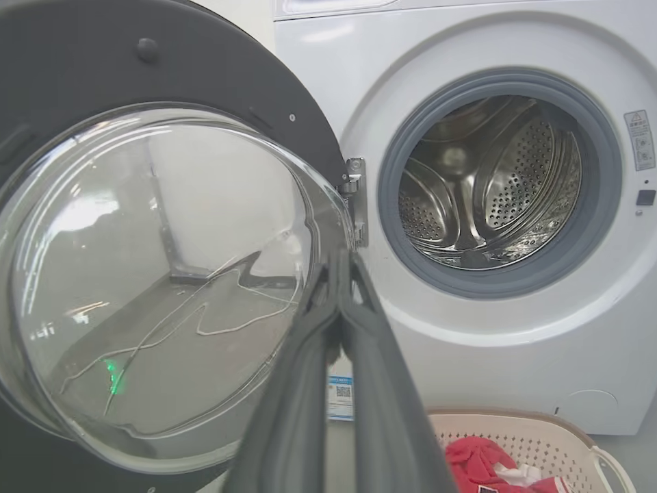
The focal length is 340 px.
- How far off is the point at (603, 440) from the door at (138, 274)? Use a full sentence.
- Between the door at (138, 274) and the point at (603, 440), the distance is 827 mm.
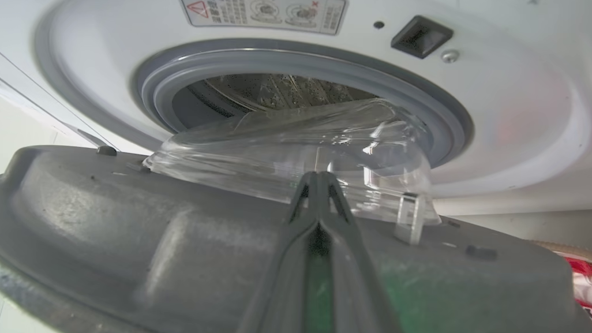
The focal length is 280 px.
- How far off is the point at (175, 75) from the point at (395, 93)? Use a full sentence.
- Between the point at (395, 93) and the point at (175, 75), the distance is 165 mm.
